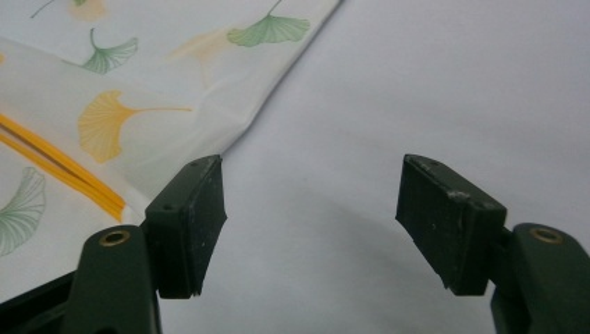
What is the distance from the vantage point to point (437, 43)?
0.178m

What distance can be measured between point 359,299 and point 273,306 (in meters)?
0.035

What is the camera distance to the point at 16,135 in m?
0.200

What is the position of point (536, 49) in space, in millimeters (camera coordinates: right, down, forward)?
(133, -64, 165)

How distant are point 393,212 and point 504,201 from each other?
0.156ft

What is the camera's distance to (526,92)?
153 millimetres

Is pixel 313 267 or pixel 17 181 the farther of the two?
pixel 17 181

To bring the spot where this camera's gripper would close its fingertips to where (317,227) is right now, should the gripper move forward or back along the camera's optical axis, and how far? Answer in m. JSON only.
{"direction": "forward", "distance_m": 0.024}

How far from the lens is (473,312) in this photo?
0.112 m

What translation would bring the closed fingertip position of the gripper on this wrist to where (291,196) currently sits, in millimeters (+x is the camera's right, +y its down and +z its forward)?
(-10, 8, 34)

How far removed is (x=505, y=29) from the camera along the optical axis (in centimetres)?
17.5

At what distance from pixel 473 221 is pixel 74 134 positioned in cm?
22.0

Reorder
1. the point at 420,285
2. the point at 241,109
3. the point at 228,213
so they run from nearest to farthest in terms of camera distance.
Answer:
the point at 420,285 → the point at 228,213 → the point at 241,109

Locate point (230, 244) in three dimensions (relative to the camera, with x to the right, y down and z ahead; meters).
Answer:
(-0.030, 0.036, 0.139)

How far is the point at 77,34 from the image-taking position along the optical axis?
249 millimetres

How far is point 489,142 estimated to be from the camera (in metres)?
0.144

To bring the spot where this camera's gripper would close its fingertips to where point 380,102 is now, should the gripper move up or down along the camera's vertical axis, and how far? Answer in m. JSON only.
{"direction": "up", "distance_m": 0.042}

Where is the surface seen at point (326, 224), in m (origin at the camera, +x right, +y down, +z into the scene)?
(0.014, 0.026, 0.137)

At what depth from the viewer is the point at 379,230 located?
0.432 feet

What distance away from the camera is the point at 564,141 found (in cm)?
13.8

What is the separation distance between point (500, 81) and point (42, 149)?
0.272m

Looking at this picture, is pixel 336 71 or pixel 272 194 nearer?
pixel 272 194

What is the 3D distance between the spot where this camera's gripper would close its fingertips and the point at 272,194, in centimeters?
4.2

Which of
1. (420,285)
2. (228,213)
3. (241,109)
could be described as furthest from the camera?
(241,109)

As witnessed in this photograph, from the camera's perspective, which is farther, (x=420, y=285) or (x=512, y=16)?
(x=512, y=16)

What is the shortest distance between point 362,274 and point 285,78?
120mm

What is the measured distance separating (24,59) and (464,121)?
0.324 metres
